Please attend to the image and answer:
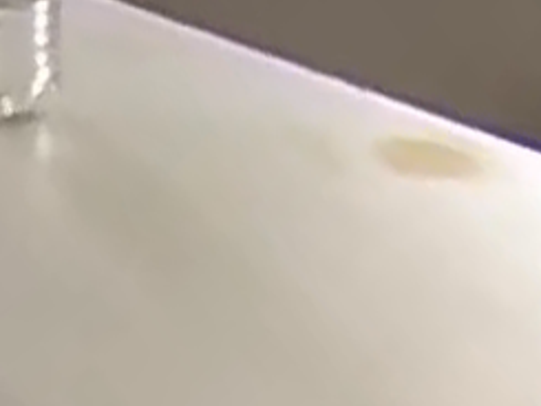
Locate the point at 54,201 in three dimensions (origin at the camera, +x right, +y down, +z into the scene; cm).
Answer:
(-13.4, -0.1, 103.8)

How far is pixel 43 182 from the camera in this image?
3.392 ft

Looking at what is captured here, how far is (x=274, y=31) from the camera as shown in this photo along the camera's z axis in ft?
5.631

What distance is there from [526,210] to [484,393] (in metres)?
0.253

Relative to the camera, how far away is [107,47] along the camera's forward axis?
1026 mm

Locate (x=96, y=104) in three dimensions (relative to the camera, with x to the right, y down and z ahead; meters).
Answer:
(-0.107, -0.061, 1.038)

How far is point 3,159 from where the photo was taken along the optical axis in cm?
102.1

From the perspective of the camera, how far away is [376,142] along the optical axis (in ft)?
3.417

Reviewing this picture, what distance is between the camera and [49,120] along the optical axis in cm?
102.8

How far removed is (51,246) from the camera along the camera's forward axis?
3.366 ft

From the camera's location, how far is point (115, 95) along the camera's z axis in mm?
1037

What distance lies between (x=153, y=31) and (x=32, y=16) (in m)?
0.076

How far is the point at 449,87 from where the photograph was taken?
1798 mm

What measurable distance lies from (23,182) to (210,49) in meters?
0.141

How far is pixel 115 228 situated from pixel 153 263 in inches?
1.52

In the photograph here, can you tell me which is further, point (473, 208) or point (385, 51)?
point (385, 51)

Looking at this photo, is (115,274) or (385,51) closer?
(115,274)

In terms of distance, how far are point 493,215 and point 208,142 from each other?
185 mm

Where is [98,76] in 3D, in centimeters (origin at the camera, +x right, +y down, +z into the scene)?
(-10.5, -7.8, 103.0)

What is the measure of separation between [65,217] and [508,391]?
1.235 ft
